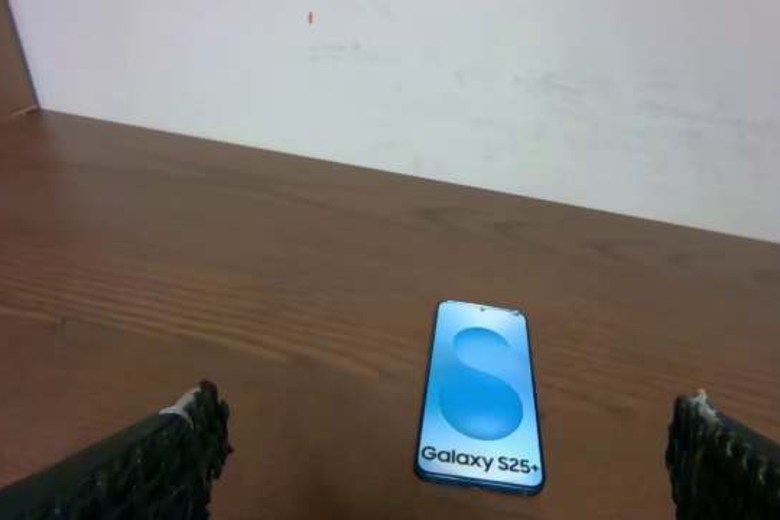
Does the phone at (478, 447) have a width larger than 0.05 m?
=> yep
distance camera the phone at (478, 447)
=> 0.276 m
